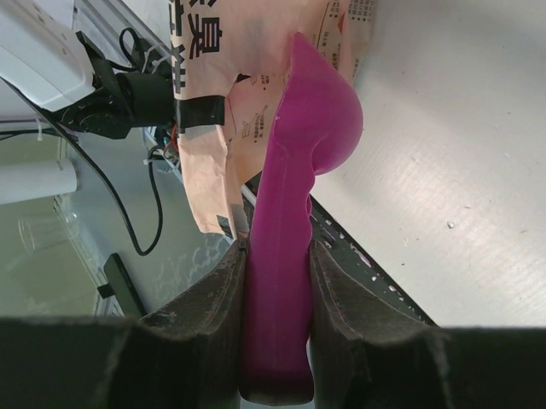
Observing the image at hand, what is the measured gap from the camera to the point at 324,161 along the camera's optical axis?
0.174m

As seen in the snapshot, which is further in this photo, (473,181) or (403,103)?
(403,103)

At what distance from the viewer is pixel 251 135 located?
9.78 inches

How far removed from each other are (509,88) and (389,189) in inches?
4.22

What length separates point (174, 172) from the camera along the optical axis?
1.646 ft

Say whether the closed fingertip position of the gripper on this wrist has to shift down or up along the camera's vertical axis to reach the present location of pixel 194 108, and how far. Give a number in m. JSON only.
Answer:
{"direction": "up", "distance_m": 0.073}

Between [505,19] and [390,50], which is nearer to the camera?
[505,19]

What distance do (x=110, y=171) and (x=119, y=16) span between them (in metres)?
0.251

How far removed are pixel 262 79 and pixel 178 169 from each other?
0.282 m

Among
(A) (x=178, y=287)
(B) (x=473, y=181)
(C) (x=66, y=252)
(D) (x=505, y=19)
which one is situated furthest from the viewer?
(C) (x=66, y=252)

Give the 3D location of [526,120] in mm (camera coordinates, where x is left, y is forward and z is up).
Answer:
(-156, 220, 52)

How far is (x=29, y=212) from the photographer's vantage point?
2.562ft

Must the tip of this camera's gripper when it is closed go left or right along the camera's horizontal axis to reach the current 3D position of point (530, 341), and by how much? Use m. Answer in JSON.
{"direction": "right", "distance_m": 0.021}

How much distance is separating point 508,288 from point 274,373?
21.9 centimetres

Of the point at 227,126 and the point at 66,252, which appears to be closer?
the point at 227,126

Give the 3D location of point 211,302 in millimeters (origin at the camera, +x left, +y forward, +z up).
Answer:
(14, 85, -23)

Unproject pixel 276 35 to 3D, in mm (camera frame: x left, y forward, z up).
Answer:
(-2, 232, 107)

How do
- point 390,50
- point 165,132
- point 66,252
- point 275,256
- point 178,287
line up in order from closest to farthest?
point 275,256 < point 390,50 < point 165,132 < point 178,287 < point 66,252

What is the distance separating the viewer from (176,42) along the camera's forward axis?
198mm

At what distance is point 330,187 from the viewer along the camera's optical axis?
333mm

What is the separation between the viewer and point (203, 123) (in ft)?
0.735

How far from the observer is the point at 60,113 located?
0.347 m

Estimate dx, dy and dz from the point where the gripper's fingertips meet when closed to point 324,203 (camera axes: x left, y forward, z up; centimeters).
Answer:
(-4.6, 19.2, 1.8)

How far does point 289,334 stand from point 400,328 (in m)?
0.045

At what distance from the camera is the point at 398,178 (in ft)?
0.939

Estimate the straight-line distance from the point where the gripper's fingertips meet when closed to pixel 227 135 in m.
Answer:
0.110

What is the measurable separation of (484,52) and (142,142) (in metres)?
0.455
